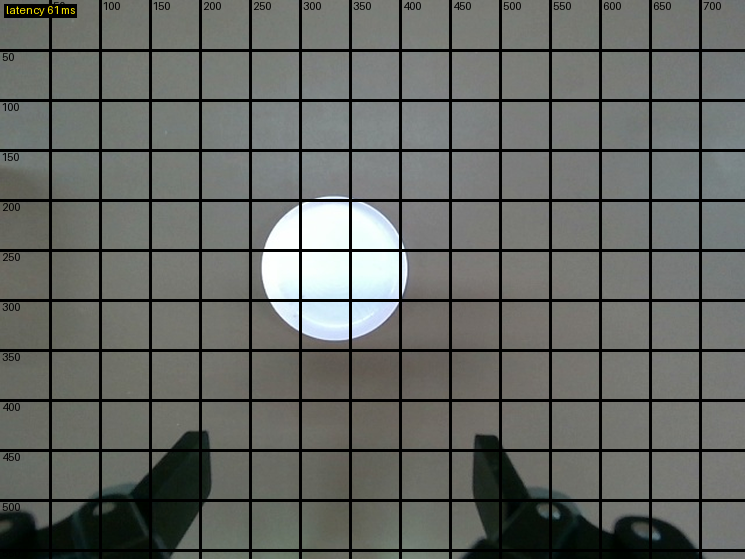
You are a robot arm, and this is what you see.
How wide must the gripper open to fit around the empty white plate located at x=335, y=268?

18.8 cm

